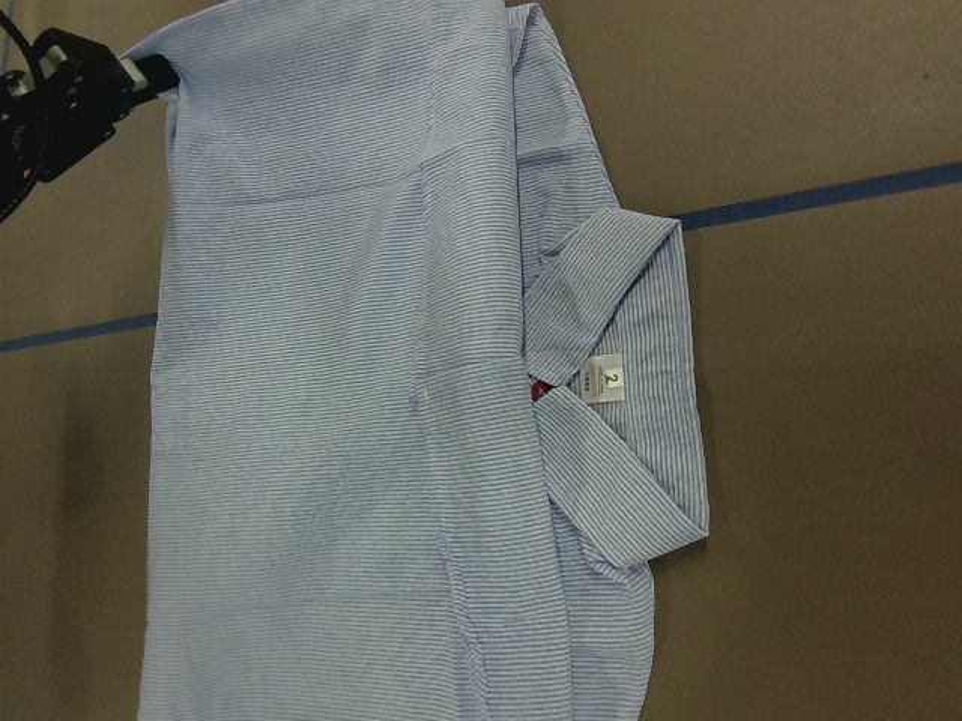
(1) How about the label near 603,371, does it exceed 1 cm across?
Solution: Yes.
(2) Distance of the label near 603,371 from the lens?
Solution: Approx. 37.0 cm.
